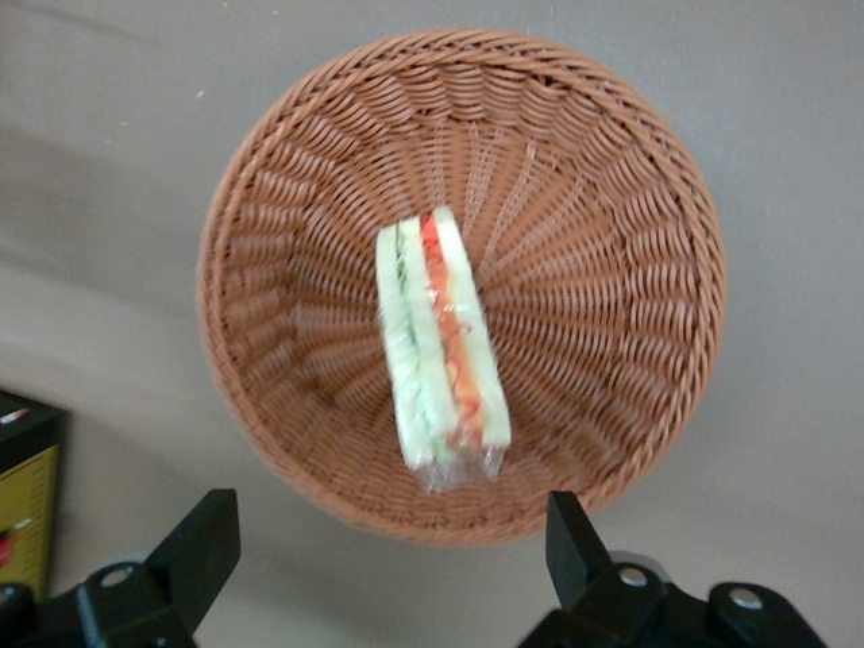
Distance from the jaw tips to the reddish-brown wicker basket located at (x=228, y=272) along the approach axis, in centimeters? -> Approximately 15.5 centimeters
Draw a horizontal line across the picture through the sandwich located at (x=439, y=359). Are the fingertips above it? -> No
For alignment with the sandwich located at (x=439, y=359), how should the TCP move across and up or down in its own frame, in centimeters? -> Right by 1.4 centimeters / up by 2.3 centimeters
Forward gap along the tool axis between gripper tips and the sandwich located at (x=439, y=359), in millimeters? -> Approximately 95 millimeters
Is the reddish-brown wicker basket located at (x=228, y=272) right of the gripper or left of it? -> Left
